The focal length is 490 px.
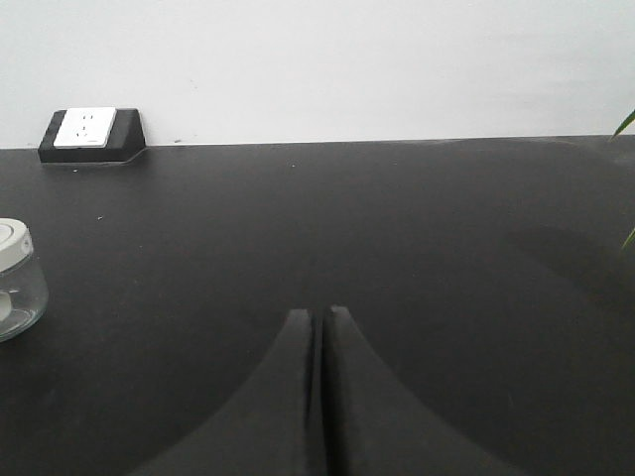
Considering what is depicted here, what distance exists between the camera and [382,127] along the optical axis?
0.864m

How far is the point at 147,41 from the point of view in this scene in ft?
2.674

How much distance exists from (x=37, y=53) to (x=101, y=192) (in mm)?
329

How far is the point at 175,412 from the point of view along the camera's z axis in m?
0.328

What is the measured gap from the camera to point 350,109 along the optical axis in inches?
33.54

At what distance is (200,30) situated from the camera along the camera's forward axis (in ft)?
2.638

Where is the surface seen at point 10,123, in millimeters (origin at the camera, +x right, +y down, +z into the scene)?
(-554, -176, 892)

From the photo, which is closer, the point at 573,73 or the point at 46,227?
the point at 46,227

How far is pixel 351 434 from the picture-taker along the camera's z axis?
6.9 cm

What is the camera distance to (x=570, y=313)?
0.409 meters

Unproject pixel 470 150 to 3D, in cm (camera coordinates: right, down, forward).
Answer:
(24.7, -11.5, 79.7)

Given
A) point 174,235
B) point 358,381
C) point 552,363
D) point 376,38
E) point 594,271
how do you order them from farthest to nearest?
point 376,38 > point 174,235 > point 594,271 > point 552,363 > point 358,381

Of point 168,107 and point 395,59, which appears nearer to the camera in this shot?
point 395,59

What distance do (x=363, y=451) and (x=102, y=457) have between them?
29.2cm

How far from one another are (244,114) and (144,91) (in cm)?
17.5

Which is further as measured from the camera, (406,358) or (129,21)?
(129,21)

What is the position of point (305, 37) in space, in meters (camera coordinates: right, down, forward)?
(-0.021, -0.299, 0.801)

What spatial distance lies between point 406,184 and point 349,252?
0.204 meters

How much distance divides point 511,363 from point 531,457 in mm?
80

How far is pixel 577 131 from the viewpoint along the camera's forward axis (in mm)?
854

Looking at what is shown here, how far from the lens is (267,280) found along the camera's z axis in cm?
47.0

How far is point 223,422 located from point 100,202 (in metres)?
0.651

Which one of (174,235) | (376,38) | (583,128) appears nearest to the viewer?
(174,235)
